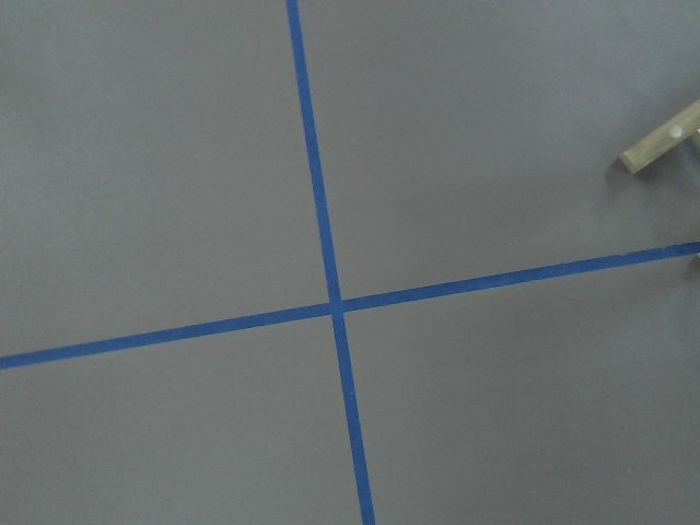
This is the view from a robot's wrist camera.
The point at (605, 396) appears at a camera distance of sixteen inches.
The point at (136, 139) and the point at (217, 372) are eight inches apart.
Looking through the camera, the point at (629, 315) is about sixteen inches away.
